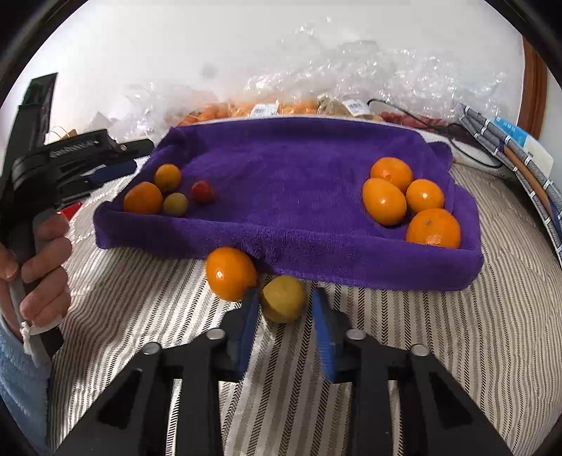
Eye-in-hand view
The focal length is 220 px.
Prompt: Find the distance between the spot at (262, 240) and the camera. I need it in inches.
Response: Roughly 4.9 in.

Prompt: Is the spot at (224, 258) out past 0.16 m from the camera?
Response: no

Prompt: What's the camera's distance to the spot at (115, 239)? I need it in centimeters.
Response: Maybe 17.5 cm.

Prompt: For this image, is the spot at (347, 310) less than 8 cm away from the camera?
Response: no

